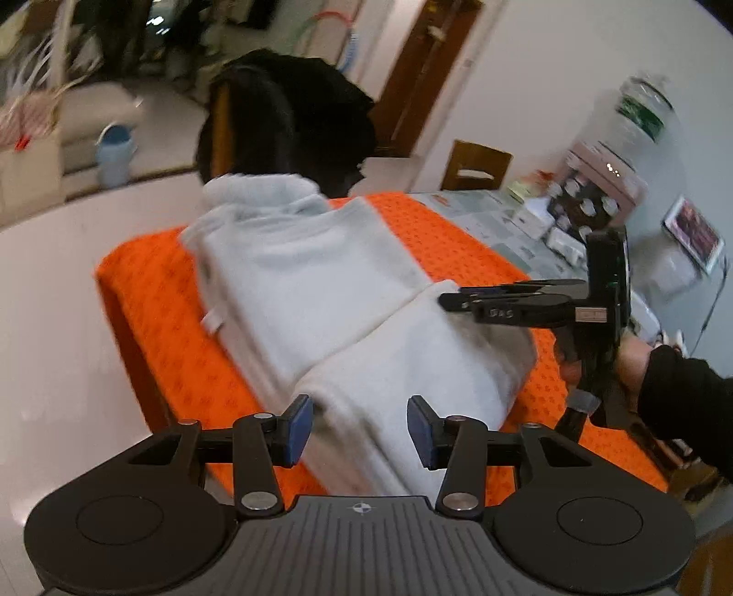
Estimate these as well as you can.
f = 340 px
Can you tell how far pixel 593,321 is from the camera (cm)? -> about 22.8 cm
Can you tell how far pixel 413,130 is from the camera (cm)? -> about 334.0 cm
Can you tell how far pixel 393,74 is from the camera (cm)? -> about 248.7 cm
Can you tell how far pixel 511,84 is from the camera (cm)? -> about 101.5 cm
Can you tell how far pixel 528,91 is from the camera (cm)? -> about 98.6 cm
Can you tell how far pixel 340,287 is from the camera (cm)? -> about 33.7 cm
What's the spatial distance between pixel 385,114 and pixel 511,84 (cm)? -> about 220.6 cm
